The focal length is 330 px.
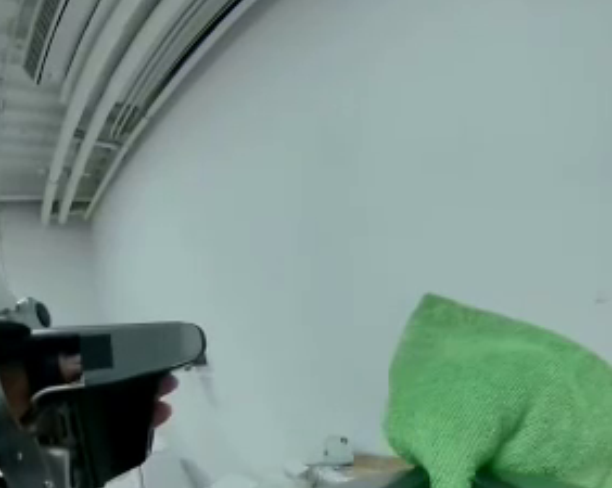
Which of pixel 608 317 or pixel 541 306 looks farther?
pixel 541 306

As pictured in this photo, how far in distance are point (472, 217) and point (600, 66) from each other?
19.05 inches

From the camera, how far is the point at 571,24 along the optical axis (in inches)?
22.38

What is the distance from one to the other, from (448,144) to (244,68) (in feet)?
3.614

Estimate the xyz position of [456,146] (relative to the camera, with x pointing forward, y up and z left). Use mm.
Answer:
(769, 261, -356)

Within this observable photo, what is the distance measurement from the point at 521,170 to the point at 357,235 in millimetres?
499

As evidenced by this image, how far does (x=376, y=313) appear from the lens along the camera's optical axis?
917 millimetres

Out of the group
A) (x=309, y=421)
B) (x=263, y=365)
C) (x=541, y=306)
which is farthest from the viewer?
(x=263, y=365)

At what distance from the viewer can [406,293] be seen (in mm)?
845

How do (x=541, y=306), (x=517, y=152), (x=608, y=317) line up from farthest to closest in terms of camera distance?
(x=517, y=152)
(x=541, y=306)
(x=608, y=317)

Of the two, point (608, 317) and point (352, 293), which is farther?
point (352, 293)

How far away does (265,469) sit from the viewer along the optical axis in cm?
134.0

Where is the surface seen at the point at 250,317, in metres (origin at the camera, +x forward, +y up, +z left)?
(1.366, -0.285, 0.227)

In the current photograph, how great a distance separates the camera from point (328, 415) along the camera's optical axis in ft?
3.432

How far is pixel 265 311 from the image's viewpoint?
1.294m

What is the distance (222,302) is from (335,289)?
679 millimetres

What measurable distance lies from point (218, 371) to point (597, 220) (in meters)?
1.623

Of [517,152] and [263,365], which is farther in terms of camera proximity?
[263,365]

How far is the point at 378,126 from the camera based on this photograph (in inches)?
37.60

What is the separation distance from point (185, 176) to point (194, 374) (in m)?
1.006

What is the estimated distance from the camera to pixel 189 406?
1.853 metres

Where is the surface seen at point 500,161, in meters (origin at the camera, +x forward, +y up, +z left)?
(0.682, 0.216, -0.433)

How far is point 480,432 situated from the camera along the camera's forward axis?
0.079 meters
